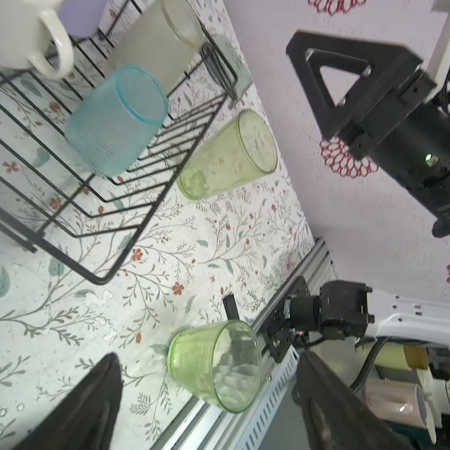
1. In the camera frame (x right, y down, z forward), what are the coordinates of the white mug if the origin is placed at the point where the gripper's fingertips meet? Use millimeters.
(-171, -201, 115)
